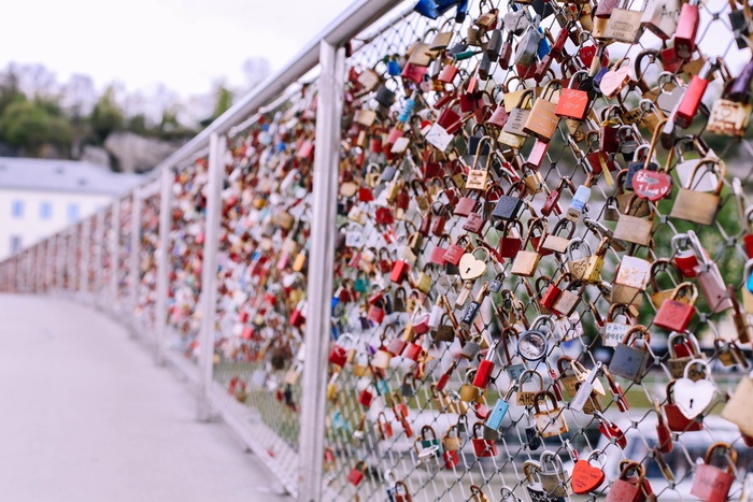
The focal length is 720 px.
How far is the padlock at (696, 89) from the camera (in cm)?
82.7
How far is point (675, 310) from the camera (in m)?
0.842
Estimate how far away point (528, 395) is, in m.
1.147
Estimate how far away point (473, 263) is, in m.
1.284
